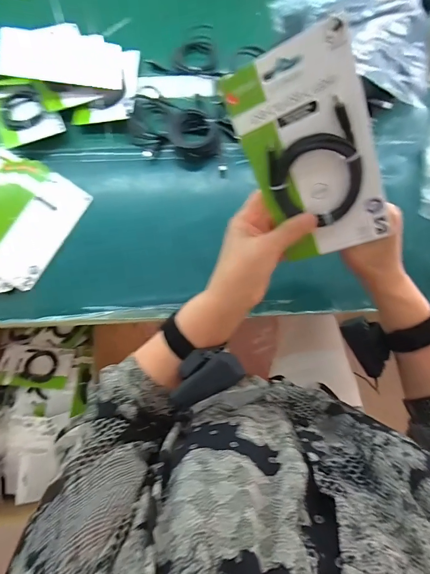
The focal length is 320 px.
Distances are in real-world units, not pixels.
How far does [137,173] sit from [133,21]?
0.48 m

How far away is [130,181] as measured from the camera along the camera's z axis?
21.00 inches

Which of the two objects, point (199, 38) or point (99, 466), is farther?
point (199, 38)

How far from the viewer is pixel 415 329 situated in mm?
342

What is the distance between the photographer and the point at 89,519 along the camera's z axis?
20.8 cm

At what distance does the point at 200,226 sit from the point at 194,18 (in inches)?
23.57

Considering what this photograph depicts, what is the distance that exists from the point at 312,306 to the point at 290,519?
0.41m

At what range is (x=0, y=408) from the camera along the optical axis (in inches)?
31.38

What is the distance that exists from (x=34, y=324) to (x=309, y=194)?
1.425ft

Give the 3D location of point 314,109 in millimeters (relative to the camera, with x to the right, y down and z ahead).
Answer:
(81, -144, 257)

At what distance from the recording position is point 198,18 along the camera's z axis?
2.459ft

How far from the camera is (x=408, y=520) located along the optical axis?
195 millimetres

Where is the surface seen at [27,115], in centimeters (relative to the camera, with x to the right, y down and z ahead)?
(-32.9, -30.0, 55.4)

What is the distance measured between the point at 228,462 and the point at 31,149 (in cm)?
57.2

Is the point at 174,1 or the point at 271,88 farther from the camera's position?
the point at 174,1

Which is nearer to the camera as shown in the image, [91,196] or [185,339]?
[185,339]

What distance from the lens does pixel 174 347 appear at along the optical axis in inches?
12.45

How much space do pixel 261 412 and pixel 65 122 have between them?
1.860 feet

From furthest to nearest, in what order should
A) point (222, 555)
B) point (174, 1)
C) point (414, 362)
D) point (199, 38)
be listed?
1. point (174, 1)
2. point (199, 38)
3. point (414, 362)
4. point (222, 555)

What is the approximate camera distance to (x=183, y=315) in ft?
1.04

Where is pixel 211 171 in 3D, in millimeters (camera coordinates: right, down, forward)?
(-6, -195, 533)

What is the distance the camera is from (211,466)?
234 millimetres

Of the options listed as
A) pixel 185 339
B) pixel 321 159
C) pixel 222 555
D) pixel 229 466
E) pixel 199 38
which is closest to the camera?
pixel 222 555
